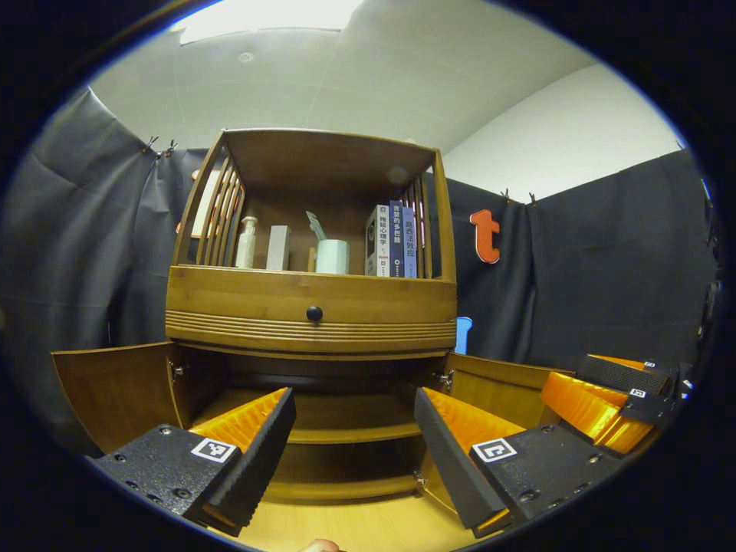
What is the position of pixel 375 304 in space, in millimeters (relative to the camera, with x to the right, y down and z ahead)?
(9, 39, 294)

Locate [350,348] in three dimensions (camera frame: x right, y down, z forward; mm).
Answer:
(-20, 97, 276)

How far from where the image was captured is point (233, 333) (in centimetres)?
24.4

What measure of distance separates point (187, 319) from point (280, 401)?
0.195 meters

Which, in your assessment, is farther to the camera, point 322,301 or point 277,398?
point 322,301

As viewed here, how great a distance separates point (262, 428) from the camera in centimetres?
8.9

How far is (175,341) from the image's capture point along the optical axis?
0.228 meters

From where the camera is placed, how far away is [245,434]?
81mm

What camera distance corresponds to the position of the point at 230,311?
24.7cm

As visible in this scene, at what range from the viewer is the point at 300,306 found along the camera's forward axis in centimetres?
27.1

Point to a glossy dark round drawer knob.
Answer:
(315, 313)

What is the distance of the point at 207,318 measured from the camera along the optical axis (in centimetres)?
23.8

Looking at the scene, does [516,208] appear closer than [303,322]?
No

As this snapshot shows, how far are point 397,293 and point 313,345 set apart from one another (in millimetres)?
125

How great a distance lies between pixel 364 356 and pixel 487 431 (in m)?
0.214

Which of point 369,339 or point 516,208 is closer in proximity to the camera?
point 369,339

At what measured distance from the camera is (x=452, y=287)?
32.4 cm

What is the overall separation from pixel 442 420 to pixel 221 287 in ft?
0.866

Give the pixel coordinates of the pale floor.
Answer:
(357,525)
